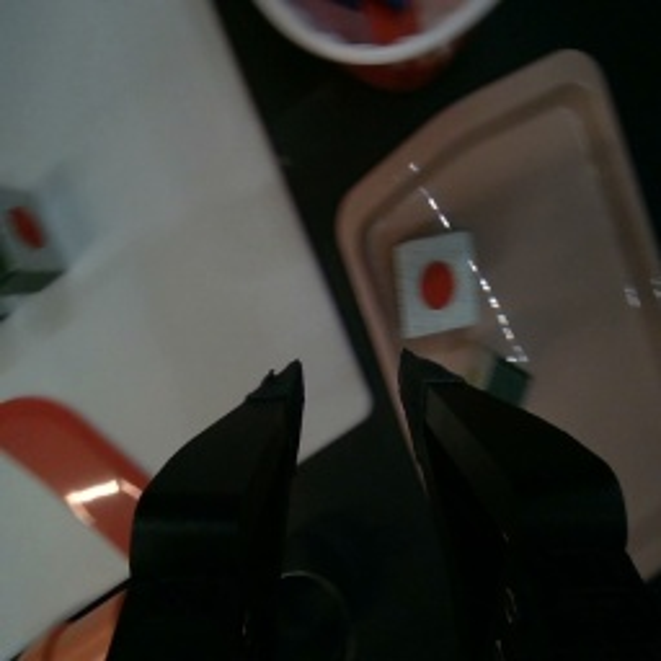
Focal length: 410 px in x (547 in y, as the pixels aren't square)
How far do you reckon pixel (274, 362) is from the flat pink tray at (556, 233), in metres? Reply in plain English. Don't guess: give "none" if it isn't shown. 0.165 m
